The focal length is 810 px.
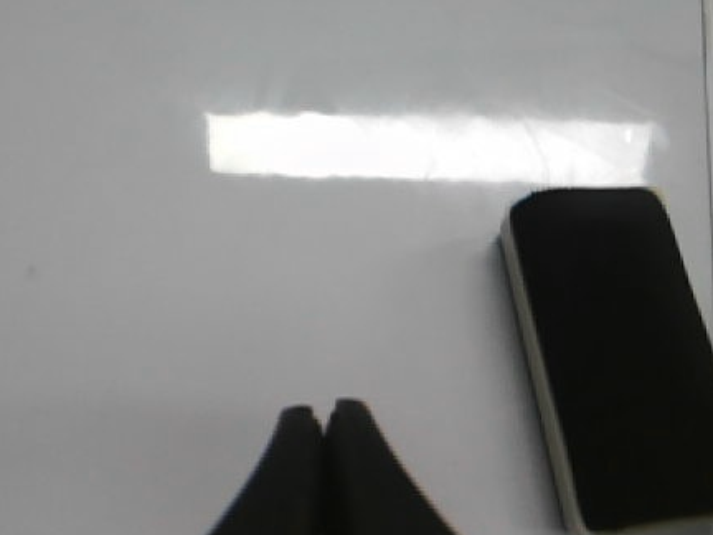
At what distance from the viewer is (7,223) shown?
29.3 cm

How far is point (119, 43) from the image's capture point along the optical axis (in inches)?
12.70

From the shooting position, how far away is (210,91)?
316mm

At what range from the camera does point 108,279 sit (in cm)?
29.0

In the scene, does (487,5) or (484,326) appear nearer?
(484,326)

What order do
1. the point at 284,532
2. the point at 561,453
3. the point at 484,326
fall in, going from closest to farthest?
the point at 284,532 → the point at 561,453 → the point at 484,326

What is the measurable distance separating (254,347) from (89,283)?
0.064 metres

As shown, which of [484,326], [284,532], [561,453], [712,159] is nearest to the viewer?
[284,532]

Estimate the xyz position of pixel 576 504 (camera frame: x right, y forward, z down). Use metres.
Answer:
(0.067, 0.252, 0.072)

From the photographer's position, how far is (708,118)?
32.5cm

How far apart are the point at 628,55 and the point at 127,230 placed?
8.31 inches

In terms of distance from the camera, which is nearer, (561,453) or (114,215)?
(561,453)

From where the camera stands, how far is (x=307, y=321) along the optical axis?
0.949 feet

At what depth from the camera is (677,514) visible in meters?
0.251

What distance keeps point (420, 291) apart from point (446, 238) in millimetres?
23

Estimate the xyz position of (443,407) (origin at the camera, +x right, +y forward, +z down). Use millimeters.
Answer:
(30, 282, 48)

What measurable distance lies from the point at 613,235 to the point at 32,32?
0.238 meters

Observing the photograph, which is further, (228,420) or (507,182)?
(507,182)

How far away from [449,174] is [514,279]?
52 mm

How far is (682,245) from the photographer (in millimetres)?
308

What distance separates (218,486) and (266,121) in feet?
0.451

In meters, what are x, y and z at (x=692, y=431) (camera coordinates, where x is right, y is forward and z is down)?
(0.104, 0.258, 0.051)

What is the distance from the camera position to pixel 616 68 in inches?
12.98
